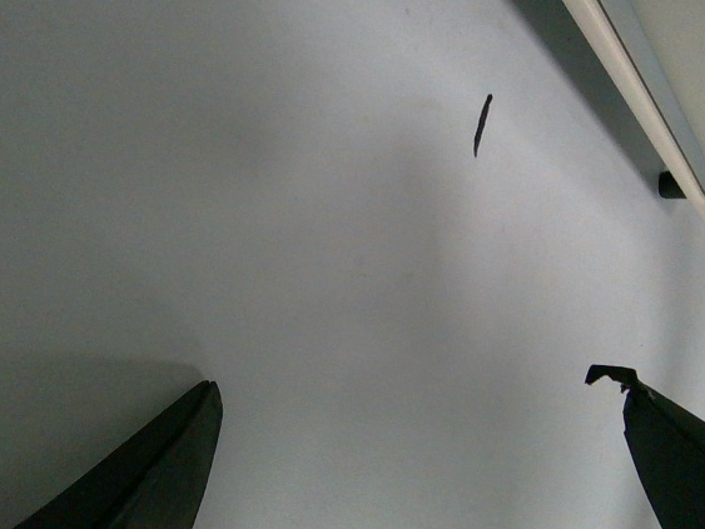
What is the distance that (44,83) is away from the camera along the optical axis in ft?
0.258

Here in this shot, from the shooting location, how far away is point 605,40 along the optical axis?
0.458ft

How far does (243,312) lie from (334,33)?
6.6cm

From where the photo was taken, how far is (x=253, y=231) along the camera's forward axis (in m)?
0.104

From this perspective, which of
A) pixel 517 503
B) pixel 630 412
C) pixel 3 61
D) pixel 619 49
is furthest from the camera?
pixel 517 503

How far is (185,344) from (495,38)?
13.0 cm

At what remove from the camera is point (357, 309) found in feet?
0.408

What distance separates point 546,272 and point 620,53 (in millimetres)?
78

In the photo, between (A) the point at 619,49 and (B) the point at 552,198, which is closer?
(A) the point at 619,49

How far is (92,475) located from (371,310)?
0.073 m

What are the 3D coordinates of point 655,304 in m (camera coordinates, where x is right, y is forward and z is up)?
(0.174, 0.280, -0.023)

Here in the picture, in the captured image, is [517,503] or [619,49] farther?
[517,503]

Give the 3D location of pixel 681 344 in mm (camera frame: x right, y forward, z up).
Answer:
(220, 323, -53)

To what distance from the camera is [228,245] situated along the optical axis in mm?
101

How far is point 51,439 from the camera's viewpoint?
3.22 inches

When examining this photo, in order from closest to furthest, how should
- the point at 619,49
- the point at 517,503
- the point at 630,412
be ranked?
the point at 630,412
the point at 619,49
the point at 517,503

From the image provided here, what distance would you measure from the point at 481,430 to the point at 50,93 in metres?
0.150

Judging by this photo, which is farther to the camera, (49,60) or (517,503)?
(517,503)

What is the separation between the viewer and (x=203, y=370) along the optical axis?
9.9 cm

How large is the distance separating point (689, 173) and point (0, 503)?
0.780 feet

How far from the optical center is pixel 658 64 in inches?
6.20

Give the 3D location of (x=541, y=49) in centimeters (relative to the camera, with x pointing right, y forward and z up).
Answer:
(6.7, 17.6, 7.6)

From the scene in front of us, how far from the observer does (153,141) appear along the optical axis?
90 millimetres
